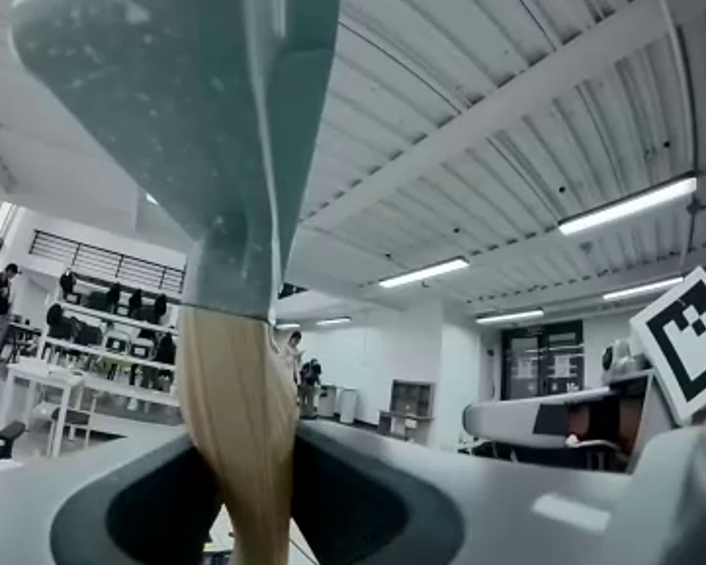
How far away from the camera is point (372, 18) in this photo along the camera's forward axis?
133.9cm

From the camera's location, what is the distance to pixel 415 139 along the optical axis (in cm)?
224.7

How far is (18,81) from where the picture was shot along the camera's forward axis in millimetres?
1030

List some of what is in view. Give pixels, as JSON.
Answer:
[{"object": "wooden handle", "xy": [243, 452]}, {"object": "pan", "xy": [202, 40]}]

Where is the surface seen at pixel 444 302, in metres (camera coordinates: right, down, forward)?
(1.724, 0.359, 5.704)

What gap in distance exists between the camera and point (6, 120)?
4.202 ft

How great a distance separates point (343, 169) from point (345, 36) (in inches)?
48.25

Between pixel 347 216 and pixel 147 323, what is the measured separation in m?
2.559

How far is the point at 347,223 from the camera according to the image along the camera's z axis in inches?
140.38

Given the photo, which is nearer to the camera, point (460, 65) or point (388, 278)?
point (460, 65)

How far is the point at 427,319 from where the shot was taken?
18.717 feet

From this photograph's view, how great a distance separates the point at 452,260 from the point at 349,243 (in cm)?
136.1

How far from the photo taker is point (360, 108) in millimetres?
1952

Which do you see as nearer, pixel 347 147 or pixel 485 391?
pixel 347 147

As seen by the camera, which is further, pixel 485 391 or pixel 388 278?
pixel 485 391

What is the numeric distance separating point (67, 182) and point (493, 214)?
4997 mm

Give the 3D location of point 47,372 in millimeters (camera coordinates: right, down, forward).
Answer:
(-2455, 796, 1533)

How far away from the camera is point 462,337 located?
593.4 centimetres
